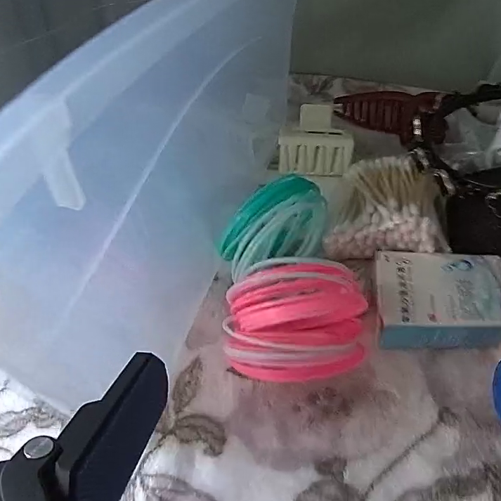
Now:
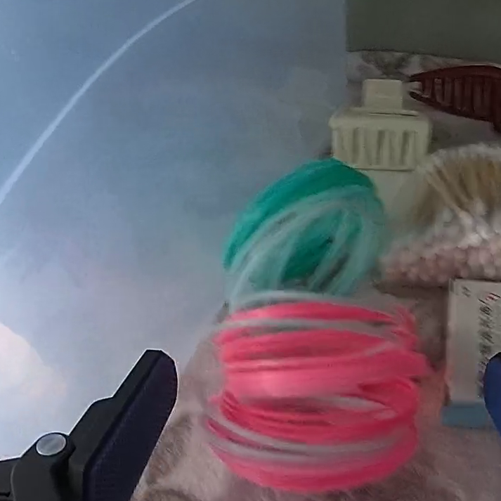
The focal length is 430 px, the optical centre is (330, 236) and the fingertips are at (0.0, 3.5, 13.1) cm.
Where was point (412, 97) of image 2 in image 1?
[337, 115]
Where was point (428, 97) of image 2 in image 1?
[349, 115]
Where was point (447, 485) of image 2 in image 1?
[386, 387]
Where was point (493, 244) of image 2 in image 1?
[403, 226]
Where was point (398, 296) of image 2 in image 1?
[339, 266]
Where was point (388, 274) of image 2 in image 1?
[331, 250]
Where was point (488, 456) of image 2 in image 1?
[411, 366]
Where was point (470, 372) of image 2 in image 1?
[395, 308]
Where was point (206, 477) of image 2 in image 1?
[221, 399]
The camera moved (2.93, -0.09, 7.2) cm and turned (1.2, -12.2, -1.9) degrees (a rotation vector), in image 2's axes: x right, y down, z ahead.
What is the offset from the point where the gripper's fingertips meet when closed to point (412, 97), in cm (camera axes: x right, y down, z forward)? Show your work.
Match in image 1: (337, 115)
Lens distortion: too large to triangulate
Depth: about 24.0 cm
Right of the camera: about 4.8 cm
Down from the camera: about -8.2 cm
From the fingertips = (right, down, depth) - fingertips = (4.8, -8.2, 24.0) - (0.0, 3.5, 13.1) = (4.8, -11.7, 10.9) cm
Would closing now pinch that exact spot? no
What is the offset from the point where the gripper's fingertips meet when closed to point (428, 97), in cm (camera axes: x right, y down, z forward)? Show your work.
Match in image 1: (349, 115)
Lens distortion: too large to triangulate
Depth: about 23.7 cm
Right of the camera: about 5.7 cm
Down from the camera: about -8.1 cm
From the fingertips = (right, down, depth) - fingertips = (5.7, -8.1, 23.7) - (0.0, 3.5, 13.1) = (5.7, -11.6, 10.6) cm
Would closing now pinch that exact spot? no
